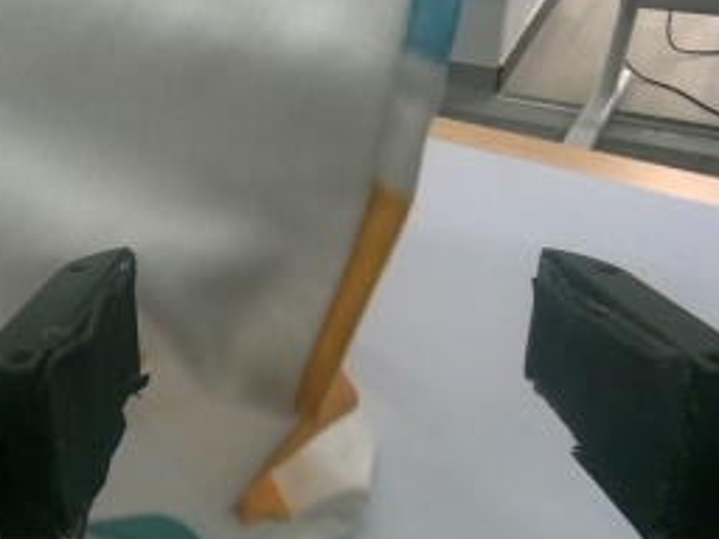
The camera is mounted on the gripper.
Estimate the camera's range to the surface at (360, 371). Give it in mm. 301 millimetres.
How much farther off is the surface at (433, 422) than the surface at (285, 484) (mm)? 63 millimetres.
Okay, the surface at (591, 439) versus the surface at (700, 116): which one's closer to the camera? The surface at (591, 439).
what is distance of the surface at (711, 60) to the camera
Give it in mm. 1872 millimetres.
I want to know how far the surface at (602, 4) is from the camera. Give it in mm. 2166 millimetres.
